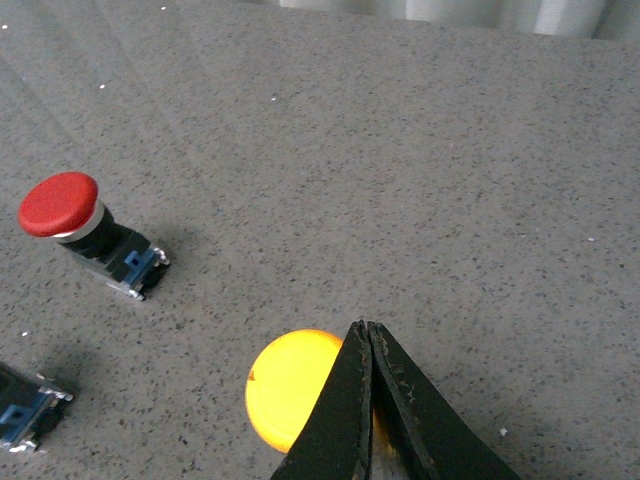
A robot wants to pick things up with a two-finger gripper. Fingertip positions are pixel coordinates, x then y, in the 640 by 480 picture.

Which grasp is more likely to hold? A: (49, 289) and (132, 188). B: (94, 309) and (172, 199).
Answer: A

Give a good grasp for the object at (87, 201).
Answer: [[44, 274], [136, 197]]

